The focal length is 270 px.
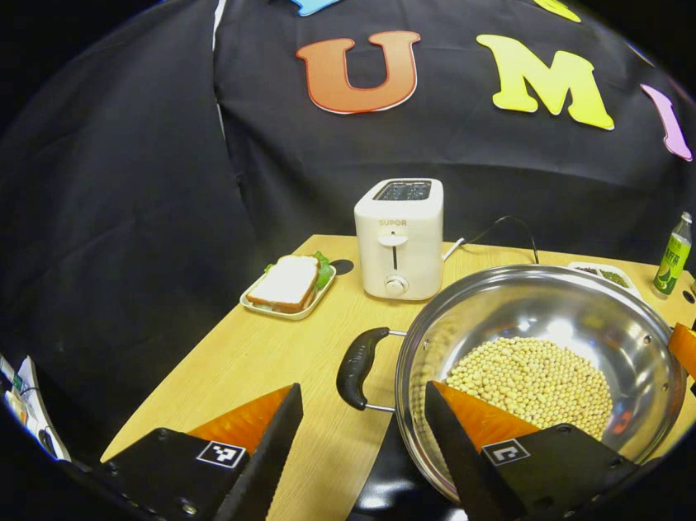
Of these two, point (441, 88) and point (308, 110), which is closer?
point (441, 88)

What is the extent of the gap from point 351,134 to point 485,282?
0.517m

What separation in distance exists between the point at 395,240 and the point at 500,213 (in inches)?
16.19

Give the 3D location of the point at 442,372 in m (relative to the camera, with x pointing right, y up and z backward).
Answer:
(0.089, -0.119, -0.216)

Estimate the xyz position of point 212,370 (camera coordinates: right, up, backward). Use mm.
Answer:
(-184, -161, -289)

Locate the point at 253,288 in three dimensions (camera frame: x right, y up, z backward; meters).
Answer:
(-0.148, -0.048, -0.388)

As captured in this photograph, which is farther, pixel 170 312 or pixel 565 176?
pixel 170 312

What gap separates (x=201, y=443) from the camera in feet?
0.201

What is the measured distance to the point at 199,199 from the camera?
58.8cm

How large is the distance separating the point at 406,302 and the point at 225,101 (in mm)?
771

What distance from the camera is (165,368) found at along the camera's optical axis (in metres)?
0.553

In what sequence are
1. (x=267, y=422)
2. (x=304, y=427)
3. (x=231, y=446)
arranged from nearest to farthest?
1. (x=231, y=446)
2. (x=267, y=422)
3. (x=304, y=427)

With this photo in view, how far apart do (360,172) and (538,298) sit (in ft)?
1.685

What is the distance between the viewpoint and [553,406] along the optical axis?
14.9cm

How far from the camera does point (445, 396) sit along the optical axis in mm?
113

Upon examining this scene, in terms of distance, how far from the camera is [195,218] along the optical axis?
0.589 metres

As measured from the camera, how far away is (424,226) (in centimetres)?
31.7

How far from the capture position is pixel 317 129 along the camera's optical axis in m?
0.580

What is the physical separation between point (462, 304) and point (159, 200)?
673mm

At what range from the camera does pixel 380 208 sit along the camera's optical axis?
1.083 ft

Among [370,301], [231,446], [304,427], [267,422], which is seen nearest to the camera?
[231,446]

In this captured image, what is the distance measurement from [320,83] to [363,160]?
10.40 inches
